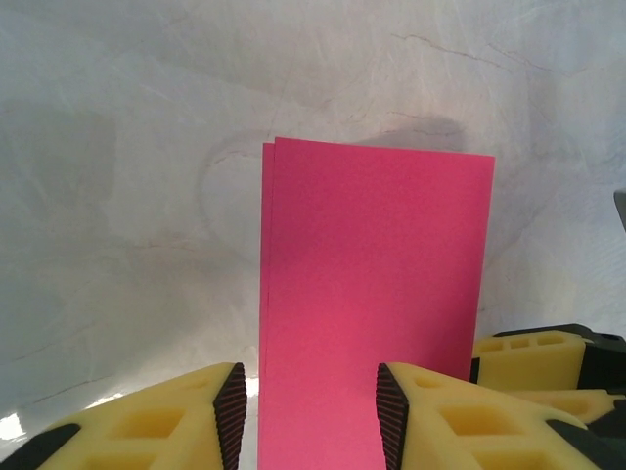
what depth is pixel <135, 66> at approximately 0.088 m
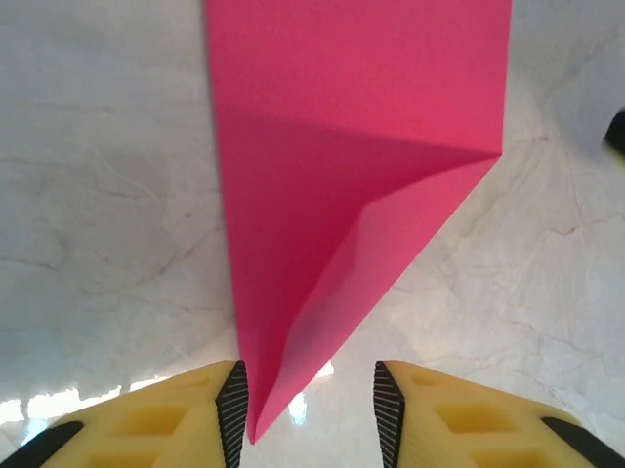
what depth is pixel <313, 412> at approximately 0.144 m
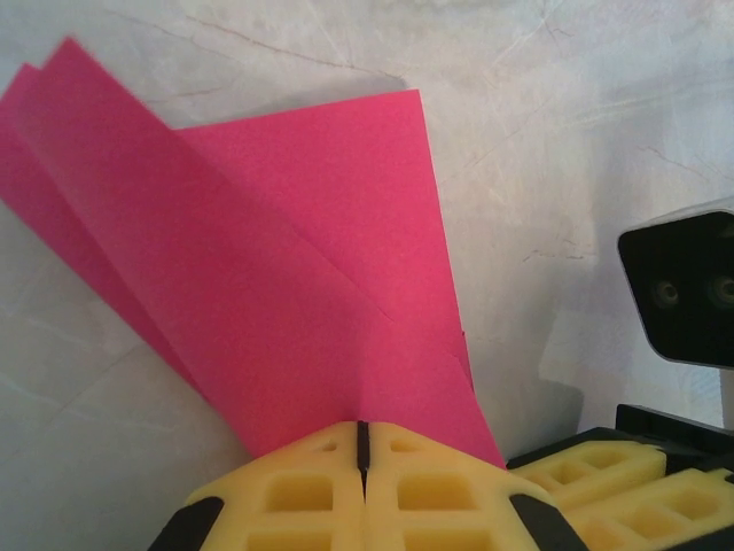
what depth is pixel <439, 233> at approximately 0.103 m
